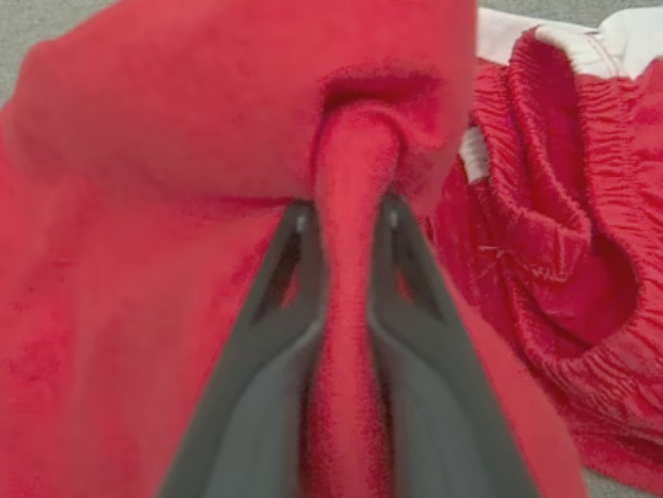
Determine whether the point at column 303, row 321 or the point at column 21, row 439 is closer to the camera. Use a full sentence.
Comparing the point at column 303, row 321 and the point at column 21, row 439, the smaller distance from the camera belongs to the point at column 303, row 321.

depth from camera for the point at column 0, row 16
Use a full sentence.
The point at column 0, row 16 lies at roughly 0.283 meters from the camera.

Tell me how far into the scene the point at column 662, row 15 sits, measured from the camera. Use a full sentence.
Measured from the camera, the point at column 662, row 15 is 0.236 meters away.

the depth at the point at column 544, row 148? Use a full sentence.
The distance between the lens and the point at column 544, row 148 is 0.219 meters.

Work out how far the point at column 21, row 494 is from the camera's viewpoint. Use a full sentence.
Relative to the camera, the point at column 21, row 494 sits at a depth of 0.171 meters.

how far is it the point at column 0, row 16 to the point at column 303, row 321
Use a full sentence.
distance from the point at column 0, row 16 to the point at column 303, row 321 is roughly 0.262 meters

